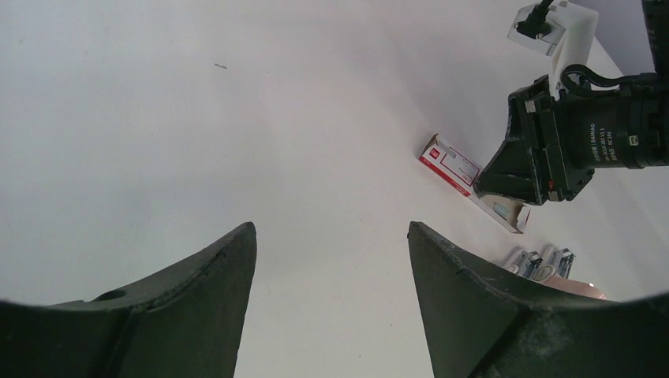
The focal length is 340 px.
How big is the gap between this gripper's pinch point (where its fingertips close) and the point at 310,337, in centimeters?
14.9

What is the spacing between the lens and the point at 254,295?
262mm

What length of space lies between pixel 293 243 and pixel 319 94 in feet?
0.56

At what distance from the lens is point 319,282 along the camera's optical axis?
283 millimetres

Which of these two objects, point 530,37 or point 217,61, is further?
point 217,61

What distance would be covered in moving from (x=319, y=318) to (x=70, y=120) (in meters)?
0.26

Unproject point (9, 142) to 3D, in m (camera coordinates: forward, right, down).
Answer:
(0.253, -0.246, -0.038)

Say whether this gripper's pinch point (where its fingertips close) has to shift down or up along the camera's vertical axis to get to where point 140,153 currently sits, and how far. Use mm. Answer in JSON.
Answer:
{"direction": "up", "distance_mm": 49}

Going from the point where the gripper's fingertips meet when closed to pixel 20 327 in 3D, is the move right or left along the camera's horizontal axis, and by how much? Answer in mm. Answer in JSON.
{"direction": "left", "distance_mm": 36}

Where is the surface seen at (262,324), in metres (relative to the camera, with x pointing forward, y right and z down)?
(0.255, -0.057, 0.099)

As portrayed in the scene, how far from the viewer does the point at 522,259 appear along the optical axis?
361mm

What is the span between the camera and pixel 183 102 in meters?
0.31

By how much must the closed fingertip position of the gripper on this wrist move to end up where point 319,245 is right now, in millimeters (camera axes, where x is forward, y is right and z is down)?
(147, -14, 29)

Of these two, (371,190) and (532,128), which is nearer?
(532,128)

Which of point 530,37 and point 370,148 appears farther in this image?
point 370,148

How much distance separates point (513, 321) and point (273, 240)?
240mm

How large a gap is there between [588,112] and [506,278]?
23.1 centimetres

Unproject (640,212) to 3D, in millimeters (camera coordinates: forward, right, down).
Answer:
(463, 416, 28)

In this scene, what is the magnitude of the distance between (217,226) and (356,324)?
5.47 inches

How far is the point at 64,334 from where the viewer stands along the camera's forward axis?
47 millimetres

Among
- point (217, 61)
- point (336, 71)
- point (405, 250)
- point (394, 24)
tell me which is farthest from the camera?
point (394, 24)

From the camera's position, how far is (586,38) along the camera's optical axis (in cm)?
25.7

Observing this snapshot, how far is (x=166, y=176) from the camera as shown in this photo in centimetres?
28.0

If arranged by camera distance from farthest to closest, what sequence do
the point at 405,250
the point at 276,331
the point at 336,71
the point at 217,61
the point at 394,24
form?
the point at 394,24
the point at 336,71
the point at 217,61
the point at 405,250
the point at 276,331

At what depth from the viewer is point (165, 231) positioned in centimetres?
26.2

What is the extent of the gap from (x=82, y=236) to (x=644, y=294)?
1.884 ft

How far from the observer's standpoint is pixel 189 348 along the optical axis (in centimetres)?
8.0
